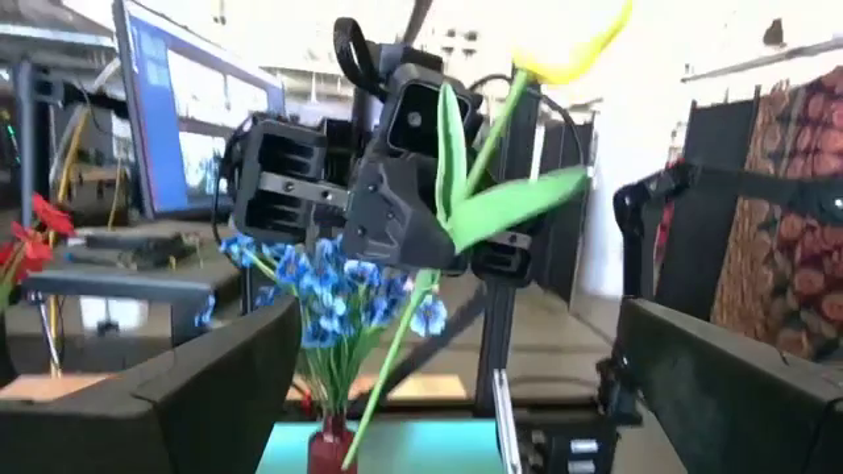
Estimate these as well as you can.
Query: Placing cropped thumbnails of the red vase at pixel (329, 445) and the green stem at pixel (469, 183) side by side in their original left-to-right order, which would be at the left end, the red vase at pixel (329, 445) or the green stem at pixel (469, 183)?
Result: The red vase
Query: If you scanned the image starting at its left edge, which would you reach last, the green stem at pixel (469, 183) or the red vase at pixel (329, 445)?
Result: The green stem
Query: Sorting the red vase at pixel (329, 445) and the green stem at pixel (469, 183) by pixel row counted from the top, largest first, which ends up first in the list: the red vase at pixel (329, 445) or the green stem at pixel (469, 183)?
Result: The red vase
